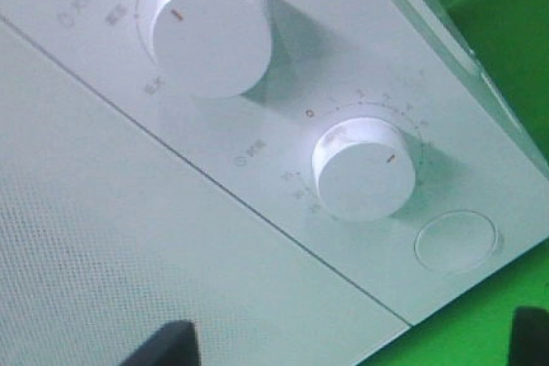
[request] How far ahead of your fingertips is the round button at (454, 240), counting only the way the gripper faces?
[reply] 14.5 cm
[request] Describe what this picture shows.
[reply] A tilted close-up of a white appliance, likely a microwave, with two round dials, a round outlined button and a mesh-patterned door, on a green surface.
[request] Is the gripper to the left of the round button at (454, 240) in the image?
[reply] yes
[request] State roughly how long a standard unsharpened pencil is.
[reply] A standard unsharpened pencil is about 19 centimetres long.
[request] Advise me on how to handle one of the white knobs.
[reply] Grip its sides and twist gently
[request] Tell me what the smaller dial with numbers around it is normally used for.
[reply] Setting the timer
